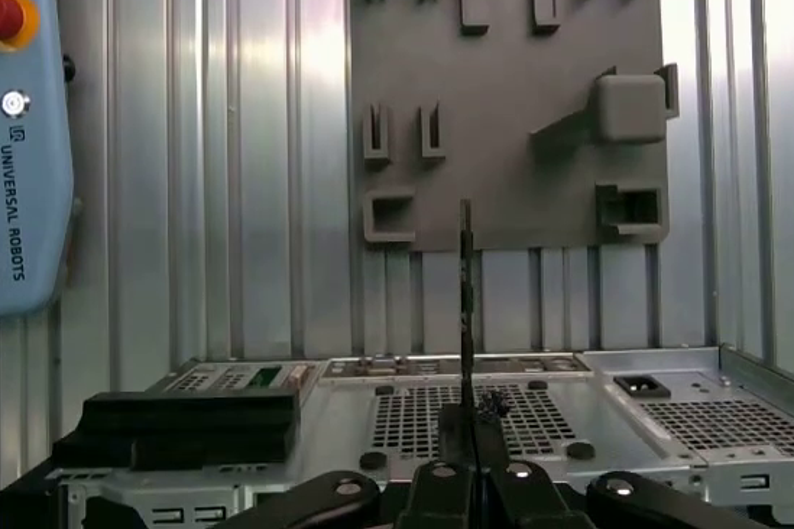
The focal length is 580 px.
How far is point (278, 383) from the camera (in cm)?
31.2
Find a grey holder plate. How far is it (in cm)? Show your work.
Position in the image: (512, 88)
Endpoints: (352, 91), (674, 76)
Span in pixels = √((674 − 352)² + (91 − 76)²) = 322 px
Real span ≈ 20.0 cm
Distance = focal length × real span ÷ span in pixels = 580 × 20.0 ÷ 322 = 36.0 cm
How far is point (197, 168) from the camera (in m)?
0.376
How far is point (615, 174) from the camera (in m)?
0.378
